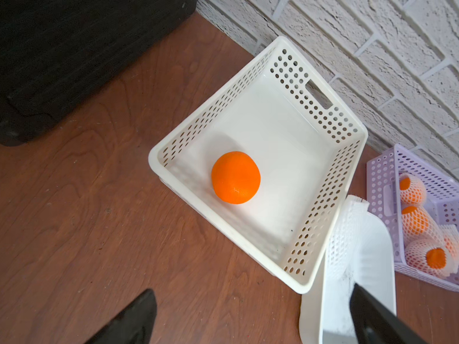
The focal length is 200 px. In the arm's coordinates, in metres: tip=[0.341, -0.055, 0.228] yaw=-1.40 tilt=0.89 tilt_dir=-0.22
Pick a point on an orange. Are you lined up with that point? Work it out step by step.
Orange: at (236, 177)
Where the gripper would land if it went straight down: (188, 268)
Gap right in the image ~ 0.046 m
Gap up in the image ~ 0.116 m
Image right, in the arm's axes = (cos(yaw), sin(yaw)) = (cos(-1.40), sin(-1.40)) = (0.170, -0.985)
Image up, in the arm's axes = (-sin(yaw), cos(yaw)) = (0.985, 0.170)
Move = gap right * image right + gap up * image up = 0.046 * (0.170, -0.985) + 0.116 * (0.985, 0.170) = (0.122, -0.026) m
New position = tip + move = (0.341, -0.055) + (0.122, -0.026) = (0.463, -0.081) m
Length of the move = sqrt(0.122**2 + (-0.026)**2) = 0.125 m
Lined up (within 0.02 m)? 0.125 >= 0.02, so no
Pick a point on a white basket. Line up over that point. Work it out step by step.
White basket: at (263, 118)
Where the gripper would land if it went straight down: (188, 268)
Gap right in the image ~ 0.120 m
Gap up in the image ~ 0.267 m
Image right, in the arm's axes = (cos(yaw), sin(yaw)) = (cos(-1.40), sin(-1.40)) = (0.170, -0.985)
Image up, in the arm's axes = (-sin(yaw), cos(yaw)) = (0.985, 0.170)
Move = gap right * image right + gap up * image up = 0.120 * (0.170, -0.985) + 0.267 * (0.985, 0.170) = (0.283, -0.073) m
New position = tip + move = (0.341, -0.055) + (0.283, -0.073) = (0.624, -0.128) m
Length of the move = sqrt(0.283**2 + (-0.073)**2) = 0.292 m
Lined up before moving (within 0.02 m)? 0.292 >= 0.02, so no
